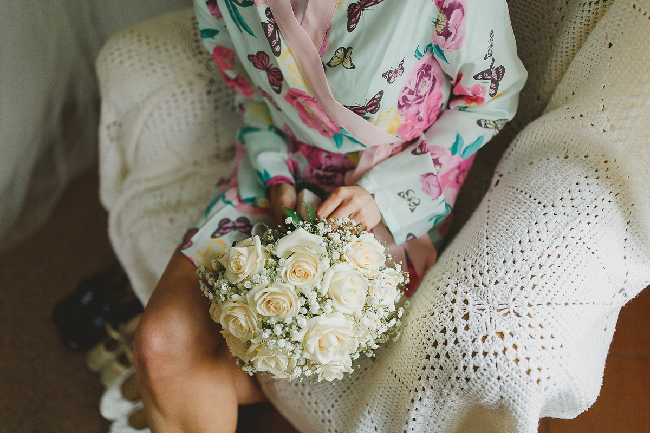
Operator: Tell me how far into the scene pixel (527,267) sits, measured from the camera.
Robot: About 69.5 cm from the camera.
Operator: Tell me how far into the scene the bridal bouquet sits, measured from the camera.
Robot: About 65.1 cm from the camera.
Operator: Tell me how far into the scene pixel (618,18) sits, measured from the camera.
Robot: About 73.3 cm from the camera.
